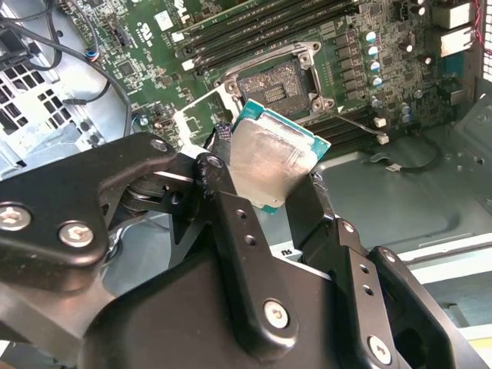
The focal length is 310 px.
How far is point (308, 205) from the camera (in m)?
0.14
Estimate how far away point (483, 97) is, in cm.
24.4
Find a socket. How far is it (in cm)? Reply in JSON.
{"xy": [269, 84], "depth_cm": 28.4}
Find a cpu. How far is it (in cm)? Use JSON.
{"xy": [270, 163], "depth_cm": 14.6}
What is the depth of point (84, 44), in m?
0.28
